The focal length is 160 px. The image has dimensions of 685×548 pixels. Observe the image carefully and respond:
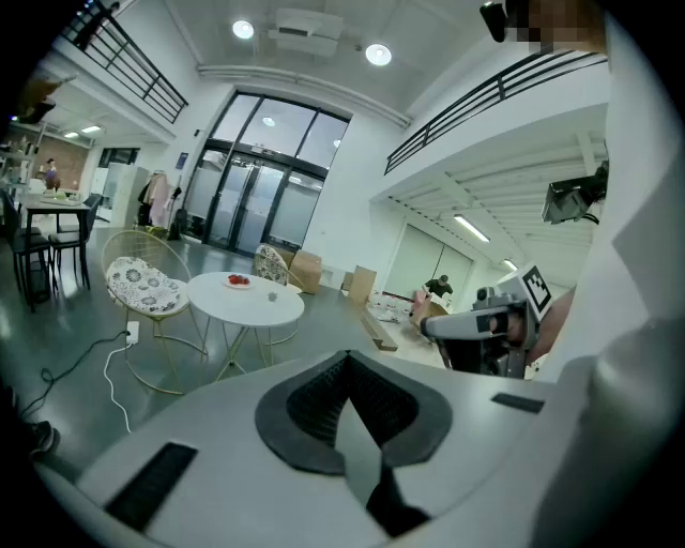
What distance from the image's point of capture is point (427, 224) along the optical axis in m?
4.44

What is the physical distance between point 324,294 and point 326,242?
1.33 meters

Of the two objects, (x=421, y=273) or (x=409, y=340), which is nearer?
(x=409, y=340)

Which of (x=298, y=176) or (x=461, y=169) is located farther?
(x=298, y=176)

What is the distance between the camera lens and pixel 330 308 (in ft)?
8.87

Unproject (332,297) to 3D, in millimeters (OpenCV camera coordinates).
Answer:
(-247, 506, 3370)

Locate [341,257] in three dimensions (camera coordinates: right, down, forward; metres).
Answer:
(-0.053, -0.393, 4.026)

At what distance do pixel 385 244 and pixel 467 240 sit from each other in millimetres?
3053

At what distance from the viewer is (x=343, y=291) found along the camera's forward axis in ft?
13.60

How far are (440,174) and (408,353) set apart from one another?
2.95 metres

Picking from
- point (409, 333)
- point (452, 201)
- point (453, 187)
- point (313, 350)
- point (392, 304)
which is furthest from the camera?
point (392, 304)

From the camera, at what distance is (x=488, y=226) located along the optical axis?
109.63 inches

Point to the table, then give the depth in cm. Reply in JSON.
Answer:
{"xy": [247, 299], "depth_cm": 57.9}

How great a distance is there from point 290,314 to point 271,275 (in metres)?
0.72

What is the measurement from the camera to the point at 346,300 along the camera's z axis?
355.6cm

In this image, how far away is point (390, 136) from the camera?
3.57 metres

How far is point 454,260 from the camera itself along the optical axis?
5.09 m

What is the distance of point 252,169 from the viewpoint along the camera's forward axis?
11.136ft
